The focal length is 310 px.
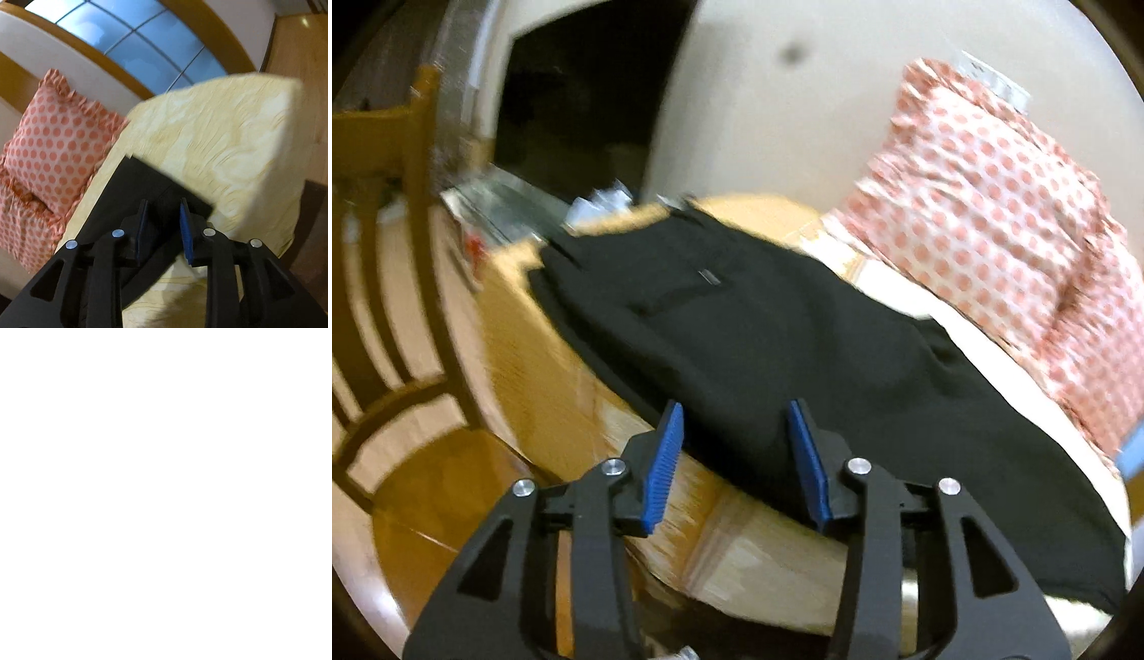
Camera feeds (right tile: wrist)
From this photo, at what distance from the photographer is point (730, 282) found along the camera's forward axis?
0.223 metres

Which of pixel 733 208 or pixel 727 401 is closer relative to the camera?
pixel 727 401

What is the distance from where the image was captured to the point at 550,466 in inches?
13.77

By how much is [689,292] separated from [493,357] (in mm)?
231

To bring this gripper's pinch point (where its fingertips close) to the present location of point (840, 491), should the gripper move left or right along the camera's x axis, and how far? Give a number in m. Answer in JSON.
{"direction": "right", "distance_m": 0.027}

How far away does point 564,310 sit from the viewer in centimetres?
16.4

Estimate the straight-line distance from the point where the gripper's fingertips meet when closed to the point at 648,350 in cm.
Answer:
4.9

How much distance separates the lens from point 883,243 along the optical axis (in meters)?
0.472

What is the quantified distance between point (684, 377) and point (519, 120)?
118.3 cm

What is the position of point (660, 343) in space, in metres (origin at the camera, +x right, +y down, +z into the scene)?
(-0.036, 0.004, 0.146)

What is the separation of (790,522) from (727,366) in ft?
0.268

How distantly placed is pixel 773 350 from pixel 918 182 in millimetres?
451

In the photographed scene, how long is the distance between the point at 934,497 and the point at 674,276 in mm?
188

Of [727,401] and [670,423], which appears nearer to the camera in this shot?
[670,423]

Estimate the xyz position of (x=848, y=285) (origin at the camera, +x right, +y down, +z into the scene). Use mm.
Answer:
(107, -46, 283)

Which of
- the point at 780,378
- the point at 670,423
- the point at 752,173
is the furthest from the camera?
the point at 752,173

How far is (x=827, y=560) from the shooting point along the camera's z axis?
119 mm

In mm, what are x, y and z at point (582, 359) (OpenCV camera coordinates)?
(-85, 14, 158)

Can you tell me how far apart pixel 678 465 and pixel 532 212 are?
1206 mm

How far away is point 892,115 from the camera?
17.91 inches

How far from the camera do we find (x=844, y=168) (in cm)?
56.0

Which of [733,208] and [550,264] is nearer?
[550,264]

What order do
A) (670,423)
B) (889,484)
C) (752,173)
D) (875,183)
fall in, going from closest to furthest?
(889,484), (670,423), (875,183), (752,173)

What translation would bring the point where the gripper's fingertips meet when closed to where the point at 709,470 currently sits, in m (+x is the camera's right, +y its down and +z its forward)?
(-0.011, 0.027, 0.001)

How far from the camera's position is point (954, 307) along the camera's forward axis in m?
0.433

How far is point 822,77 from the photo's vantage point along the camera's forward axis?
1.568 ft

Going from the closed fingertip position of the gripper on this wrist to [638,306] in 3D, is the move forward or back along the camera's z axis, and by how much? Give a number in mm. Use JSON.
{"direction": "forward", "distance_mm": 38}
